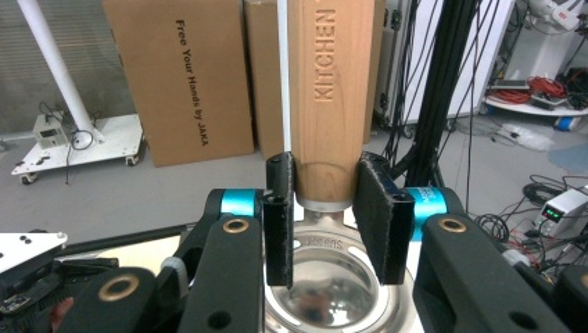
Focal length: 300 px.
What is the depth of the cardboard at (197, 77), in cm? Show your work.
Real size ≈ 61.8 cm
Opposite edges: (129, 83), (245, 73)
Apparent size = √((245 − 129)² + (83 − 73)²) = 116 px
Depth = focal length × real size ÷ apparent size = 300 × 61.8 ÷ 116 = 159.8 cm
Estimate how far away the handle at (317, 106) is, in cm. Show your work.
Real size ≈ 2.3 cm
Opposite edges: (291, 106), (364, 106)
Apparent size = 364 − 291 = 73 px
Depth = focal length × real size ÷ apparent size = 300 × 2.3 ÷ 73 = 9.5 cm
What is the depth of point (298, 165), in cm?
10.9
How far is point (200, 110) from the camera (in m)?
1.76
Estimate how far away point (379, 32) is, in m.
1.74
